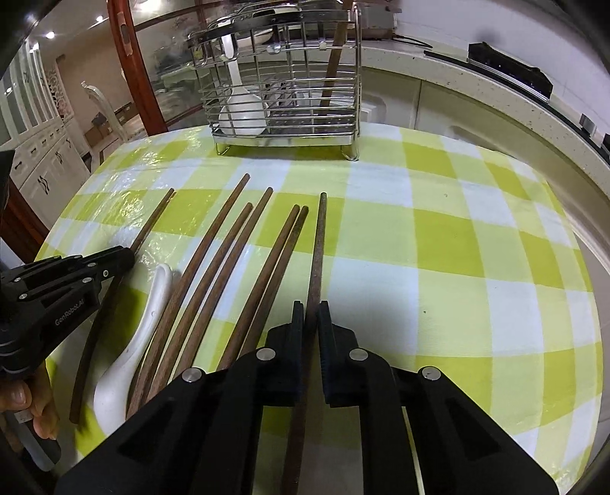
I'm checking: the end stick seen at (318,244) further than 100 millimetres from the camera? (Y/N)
Y
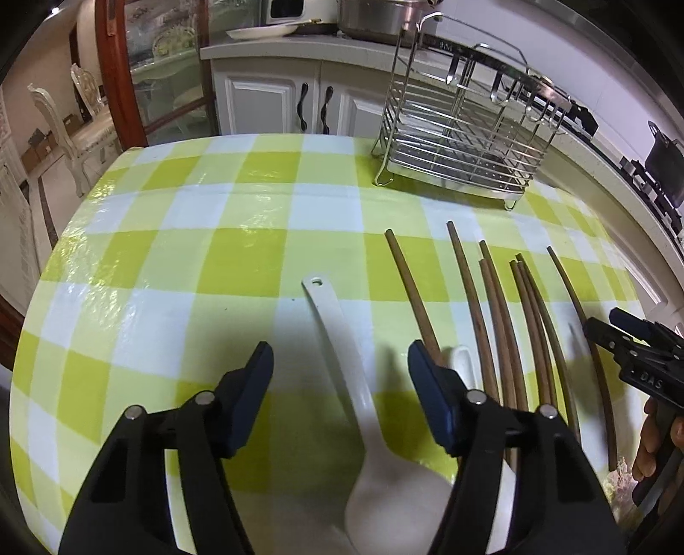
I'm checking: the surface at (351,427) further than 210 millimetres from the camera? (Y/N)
N
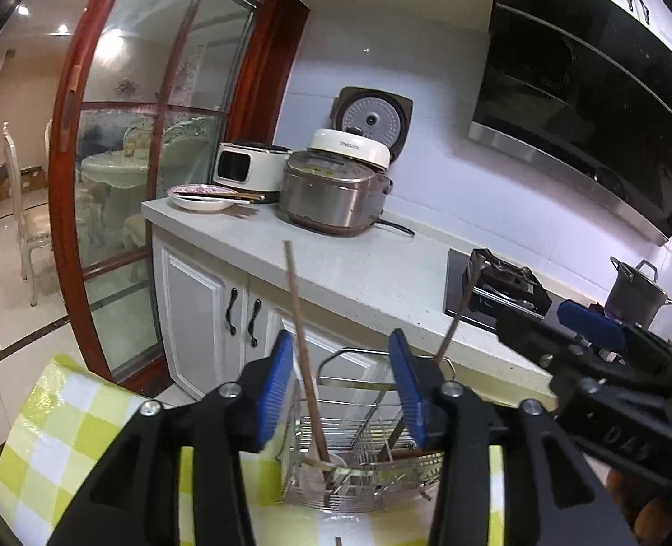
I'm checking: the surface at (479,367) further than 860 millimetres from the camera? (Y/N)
N
